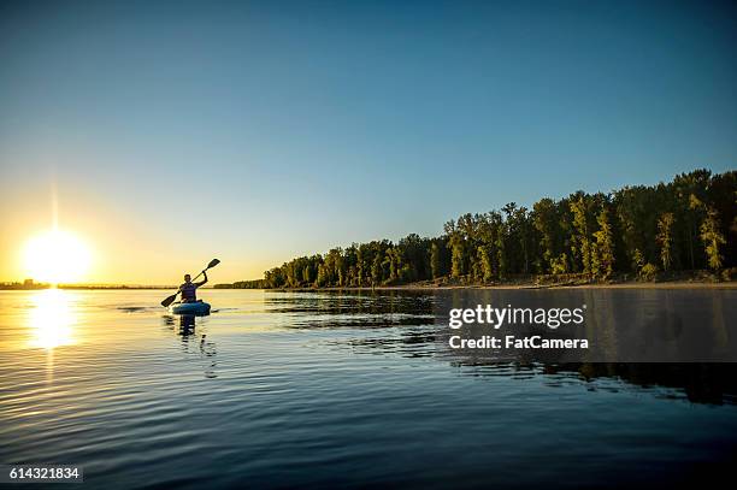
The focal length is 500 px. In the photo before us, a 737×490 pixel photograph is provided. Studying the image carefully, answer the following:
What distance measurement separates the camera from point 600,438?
11.5 m

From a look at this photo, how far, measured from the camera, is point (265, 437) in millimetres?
12047

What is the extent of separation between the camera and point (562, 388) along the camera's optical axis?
1714 centimetres

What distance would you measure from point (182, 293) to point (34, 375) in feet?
121

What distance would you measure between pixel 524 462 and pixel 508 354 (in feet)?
52.0

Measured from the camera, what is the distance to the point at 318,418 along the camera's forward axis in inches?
542

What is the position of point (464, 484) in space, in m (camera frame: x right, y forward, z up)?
(1.72, 9.00, -4.30)

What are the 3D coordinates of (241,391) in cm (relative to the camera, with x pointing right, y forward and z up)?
(-444, 1753, -514)

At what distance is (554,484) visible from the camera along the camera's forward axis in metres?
8.95

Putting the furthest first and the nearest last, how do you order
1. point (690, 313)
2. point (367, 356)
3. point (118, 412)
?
1. point (690, 313)
2. point (367, 356)
3. point (118, 412)

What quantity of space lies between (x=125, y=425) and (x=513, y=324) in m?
35.7

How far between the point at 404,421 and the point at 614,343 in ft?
63.3

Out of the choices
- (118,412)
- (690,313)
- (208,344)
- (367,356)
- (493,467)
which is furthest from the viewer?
(690,313)

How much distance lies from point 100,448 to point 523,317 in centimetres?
4399

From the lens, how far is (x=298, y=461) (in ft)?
33.9

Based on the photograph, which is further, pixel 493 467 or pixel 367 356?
pixel 367 356

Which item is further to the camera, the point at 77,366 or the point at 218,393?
the point at 77,366

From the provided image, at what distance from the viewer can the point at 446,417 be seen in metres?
13.6

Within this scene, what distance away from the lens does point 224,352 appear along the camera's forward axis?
28.4 metres

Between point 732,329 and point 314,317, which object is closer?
point 732,329

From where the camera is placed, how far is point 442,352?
2650cm

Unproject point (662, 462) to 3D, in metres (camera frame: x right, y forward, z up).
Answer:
(5.89, 10.02, -4.36)

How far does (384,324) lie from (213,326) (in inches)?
619
